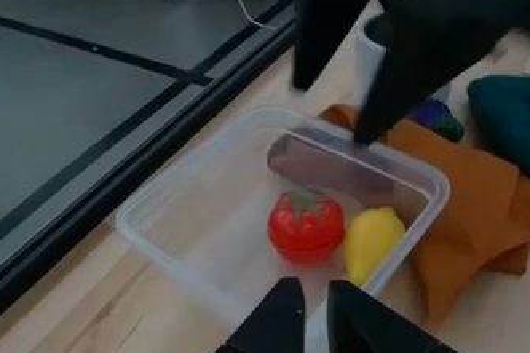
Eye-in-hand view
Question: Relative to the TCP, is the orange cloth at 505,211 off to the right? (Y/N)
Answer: Y

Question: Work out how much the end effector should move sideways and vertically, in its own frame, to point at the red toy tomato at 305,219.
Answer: 1 centimetre to the right / 6 centimetres down

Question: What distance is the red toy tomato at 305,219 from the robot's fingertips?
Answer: 24 centimetres

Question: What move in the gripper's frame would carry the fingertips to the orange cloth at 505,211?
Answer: 15 centimetres right, 6 centimetres down, 23 centimetres forward

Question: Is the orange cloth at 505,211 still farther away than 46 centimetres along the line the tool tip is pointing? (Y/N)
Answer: N

